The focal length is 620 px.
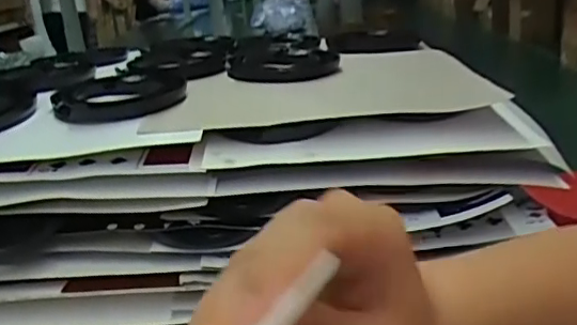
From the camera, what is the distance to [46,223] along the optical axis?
49.2 centimetres

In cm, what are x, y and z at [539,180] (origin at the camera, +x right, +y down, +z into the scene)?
(22.5, 1.6, 55.3)

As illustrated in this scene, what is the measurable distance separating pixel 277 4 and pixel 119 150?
114.2 centimetres

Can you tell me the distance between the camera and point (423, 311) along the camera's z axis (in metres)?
0.244

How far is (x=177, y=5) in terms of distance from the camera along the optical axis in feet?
6.648

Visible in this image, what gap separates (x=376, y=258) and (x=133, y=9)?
2.579m

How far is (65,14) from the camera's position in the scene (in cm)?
134.0

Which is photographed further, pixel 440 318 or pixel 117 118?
pixel 117 118

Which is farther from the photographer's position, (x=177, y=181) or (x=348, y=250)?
(x=177, y=181)

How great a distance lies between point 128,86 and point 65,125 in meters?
0.065

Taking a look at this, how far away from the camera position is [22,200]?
480 millimetres

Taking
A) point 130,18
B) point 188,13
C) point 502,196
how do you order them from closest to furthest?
point 502,196 < point 188,13 < point 130,18

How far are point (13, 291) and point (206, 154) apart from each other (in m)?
0.191

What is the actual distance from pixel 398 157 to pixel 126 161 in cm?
22.5

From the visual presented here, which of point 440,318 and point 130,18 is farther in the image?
point 130,18

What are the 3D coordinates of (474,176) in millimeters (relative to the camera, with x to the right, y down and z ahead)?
(161, 12, 533)

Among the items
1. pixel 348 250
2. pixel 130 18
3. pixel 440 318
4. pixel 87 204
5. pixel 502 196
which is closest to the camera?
pixel 348 250

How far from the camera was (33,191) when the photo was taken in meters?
0.479

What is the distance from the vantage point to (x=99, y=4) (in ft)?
9.052

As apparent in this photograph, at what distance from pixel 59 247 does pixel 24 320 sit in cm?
6.3

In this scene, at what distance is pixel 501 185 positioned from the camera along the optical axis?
1.779ft

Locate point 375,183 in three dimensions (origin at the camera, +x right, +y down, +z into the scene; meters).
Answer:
(0.074, 0.018, 0.527)

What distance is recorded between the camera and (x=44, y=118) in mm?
547
